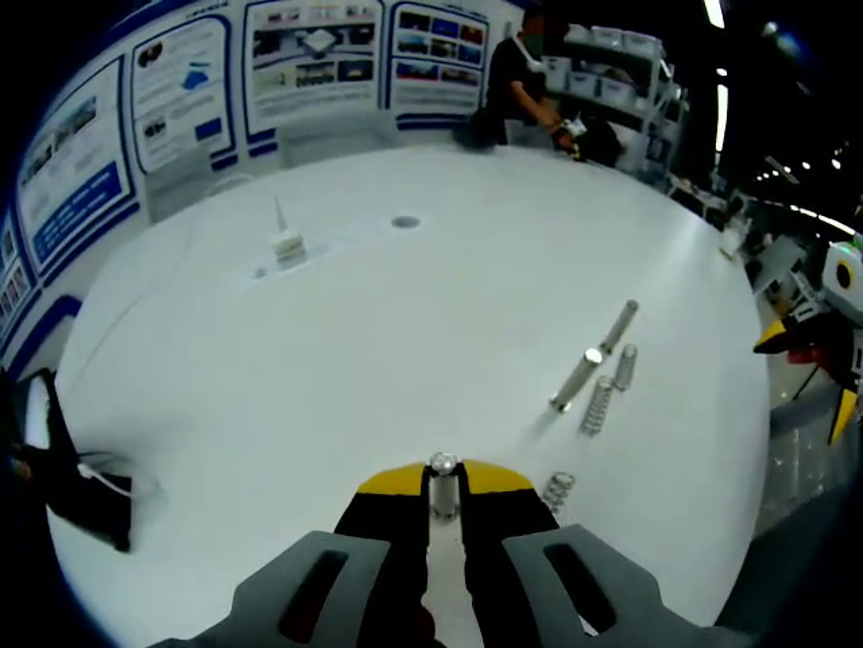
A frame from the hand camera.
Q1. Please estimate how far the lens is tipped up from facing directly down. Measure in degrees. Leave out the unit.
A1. 46

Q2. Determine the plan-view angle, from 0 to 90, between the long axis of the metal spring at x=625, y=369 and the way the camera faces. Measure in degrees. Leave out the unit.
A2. 37

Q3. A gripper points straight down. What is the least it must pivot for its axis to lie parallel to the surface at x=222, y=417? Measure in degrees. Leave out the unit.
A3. 90

